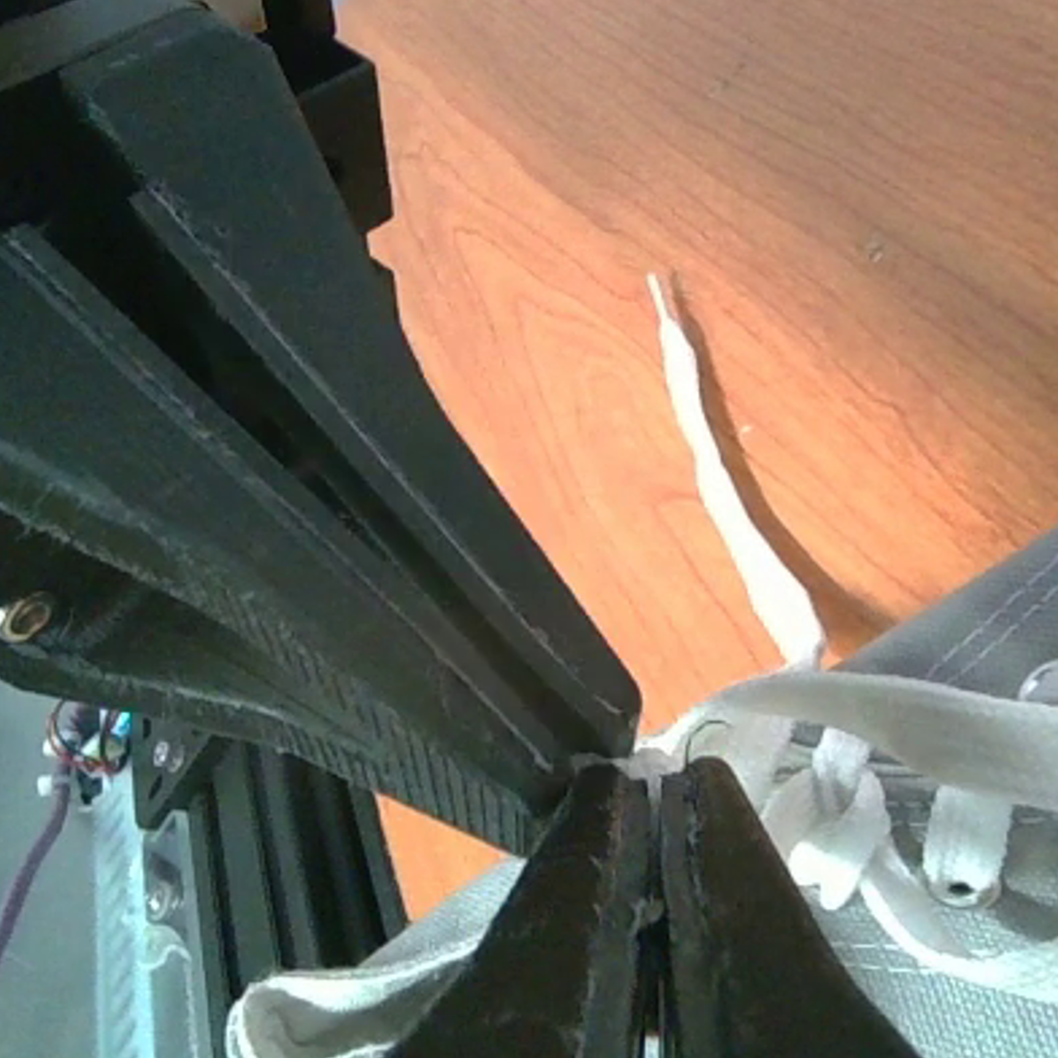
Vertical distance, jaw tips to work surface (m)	0.101
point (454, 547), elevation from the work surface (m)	0.124
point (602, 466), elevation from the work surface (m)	0.000
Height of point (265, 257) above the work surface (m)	0.143
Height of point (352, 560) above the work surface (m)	0.132
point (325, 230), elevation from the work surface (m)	0.139
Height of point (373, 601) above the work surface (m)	0.130
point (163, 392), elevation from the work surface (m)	0.148
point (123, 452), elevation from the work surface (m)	0.149
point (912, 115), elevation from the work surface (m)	0.000
